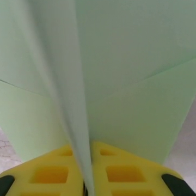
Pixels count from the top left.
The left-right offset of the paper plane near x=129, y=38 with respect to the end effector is 1.5 centimeters to the right.
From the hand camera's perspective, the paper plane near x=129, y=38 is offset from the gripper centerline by 4.9 centimeters up.
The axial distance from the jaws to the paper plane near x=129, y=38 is 0.8 centimeters.
